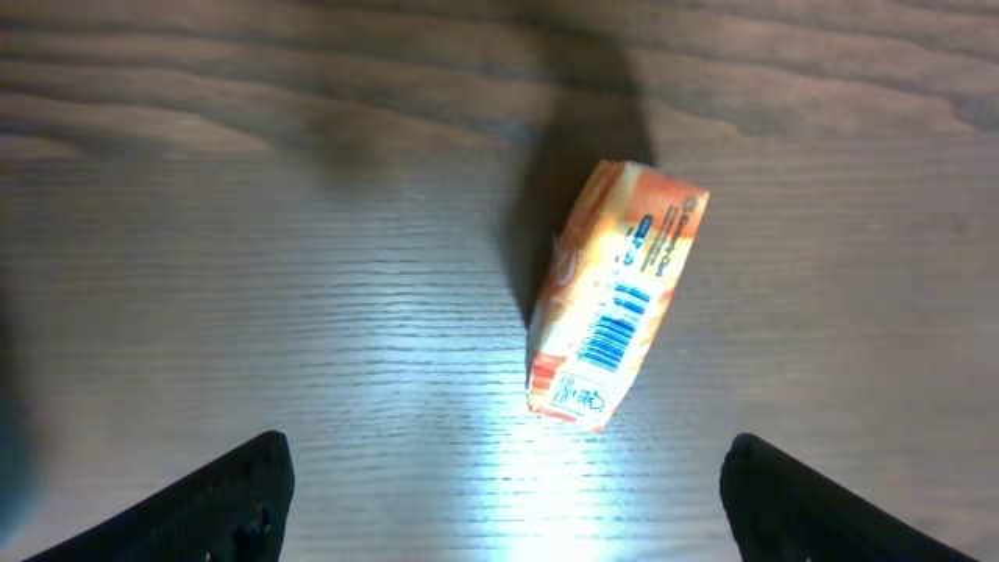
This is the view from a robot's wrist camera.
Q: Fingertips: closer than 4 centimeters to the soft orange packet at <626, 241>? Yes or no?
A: No
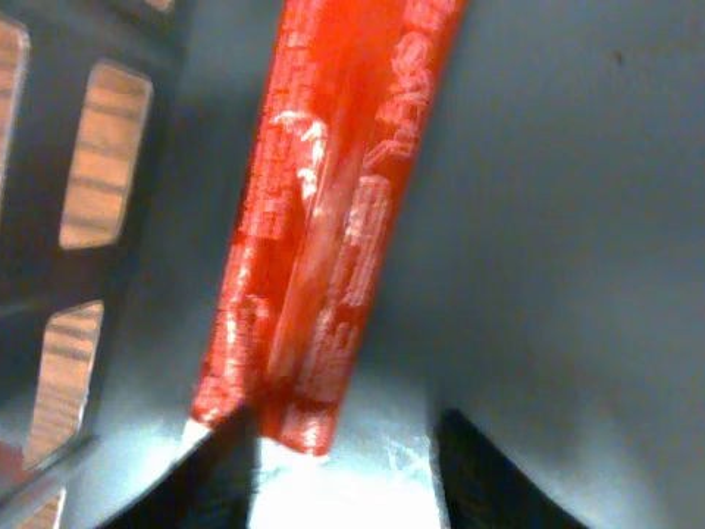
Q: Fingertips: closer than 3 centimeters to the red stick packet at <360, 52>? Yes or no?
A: No
